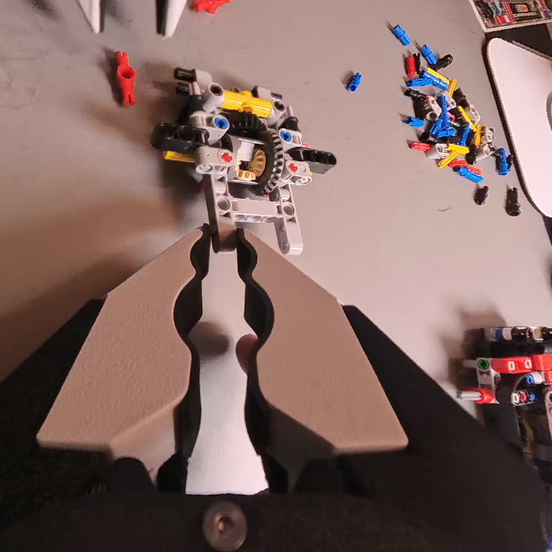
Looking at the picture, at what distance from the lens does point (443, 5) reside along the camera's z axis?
0.327 metres

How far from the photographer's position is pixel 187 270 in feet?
0.341

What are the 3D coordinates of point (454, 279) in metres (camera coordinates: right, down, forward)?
(0.109, 0.001, 0.253)

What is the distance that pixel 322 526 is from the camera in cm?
5.2

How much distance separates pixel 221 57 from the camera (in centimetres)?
18.8

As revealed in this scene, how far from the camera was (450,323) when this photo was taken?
0.794ft

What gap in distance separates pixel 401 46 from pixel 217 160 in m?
0.215

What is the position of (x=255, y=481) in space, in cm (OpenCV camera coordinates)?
(-1.0, 8.3, 15.3)

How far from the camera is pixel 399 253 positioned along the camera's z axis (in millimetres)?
230

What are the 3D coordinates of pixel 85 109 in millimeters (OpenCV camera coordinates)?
(-80, -69, 143)

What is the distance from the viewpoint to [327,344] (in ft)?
0.281

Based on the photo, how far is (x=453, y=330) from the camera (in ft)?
0.795

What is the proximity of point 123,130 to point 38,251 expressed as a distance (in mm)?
64

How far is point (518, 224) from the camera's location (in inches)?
12.22
